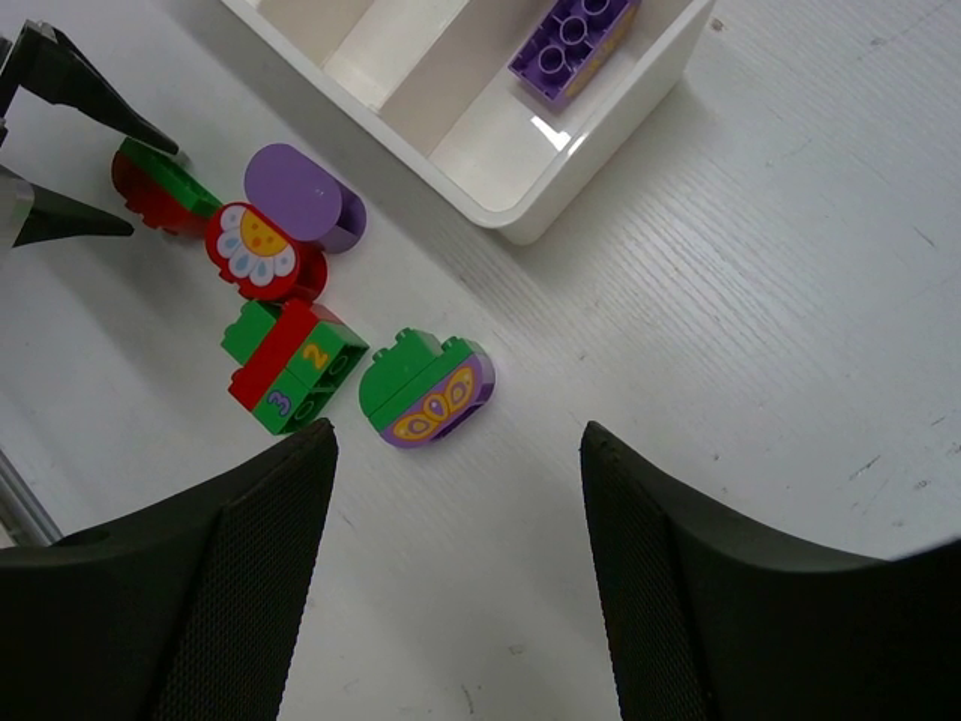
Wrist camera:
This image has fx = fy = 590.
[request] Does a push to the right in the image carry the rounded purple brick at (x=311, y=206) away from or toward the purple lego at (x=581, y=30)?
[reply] Toward
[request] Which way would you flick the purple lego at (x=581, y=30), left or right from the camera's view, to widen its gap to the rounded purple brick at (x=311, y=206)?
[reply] Right
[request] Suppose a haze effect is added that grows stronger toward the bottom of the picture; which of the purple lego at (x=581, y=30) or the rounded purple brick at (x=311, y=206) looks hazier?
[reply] The rounded purple brick
